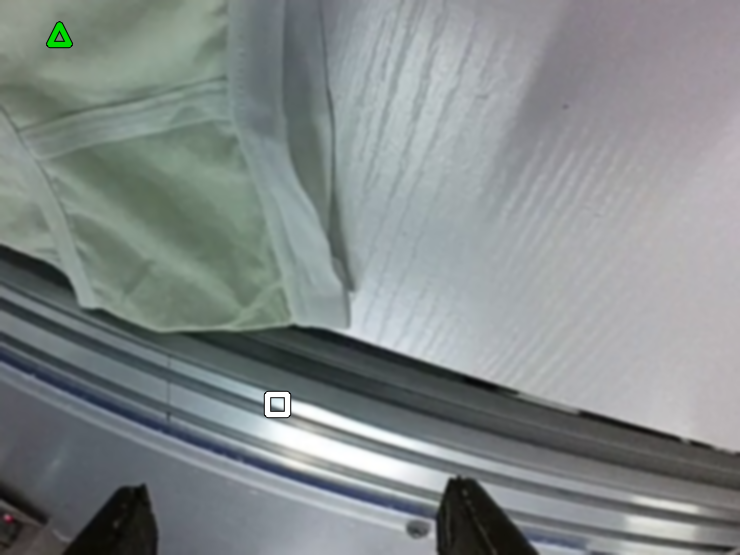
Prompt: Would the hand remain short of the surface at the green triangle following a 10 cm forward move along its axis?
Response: no

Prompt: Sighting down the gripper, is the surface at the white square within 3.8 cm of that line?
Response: no

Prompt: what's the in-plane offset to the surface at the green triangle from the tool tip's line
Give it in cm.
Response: Just 5.9 cm left and 7.1 cm up.

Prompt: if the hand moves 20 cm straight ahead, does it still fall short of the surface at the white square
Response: no

